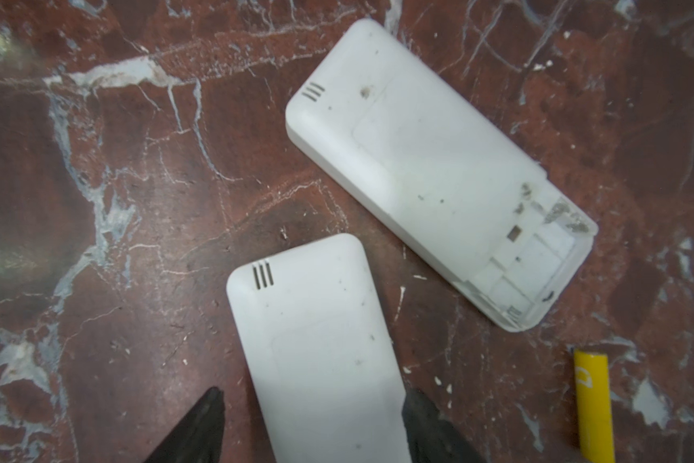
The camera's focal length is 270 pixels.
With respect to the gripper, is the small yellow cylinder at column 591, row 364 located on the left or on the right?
Right.
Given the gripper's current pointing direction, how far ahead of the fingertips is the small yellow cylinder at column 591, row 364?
18 millimeters along the approach axis.
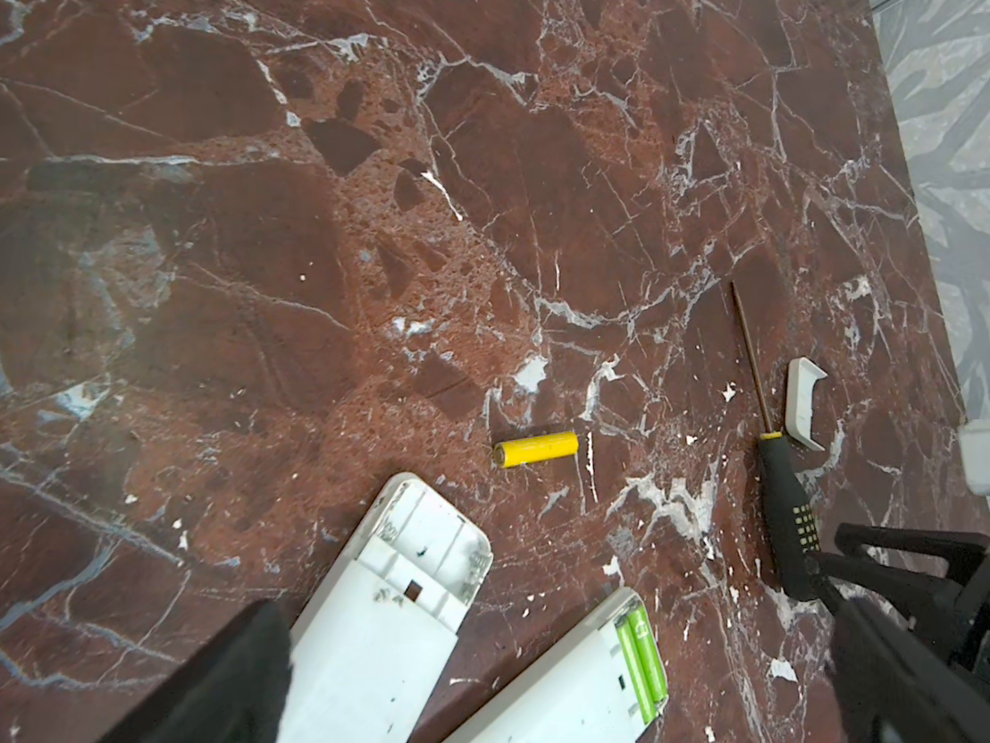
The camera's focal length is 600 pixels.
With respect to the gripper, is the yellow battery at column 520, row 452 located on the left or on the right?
Left.
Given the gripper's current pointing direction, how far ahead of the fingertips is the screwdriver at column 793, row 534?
203 millimeters along the approach axis.
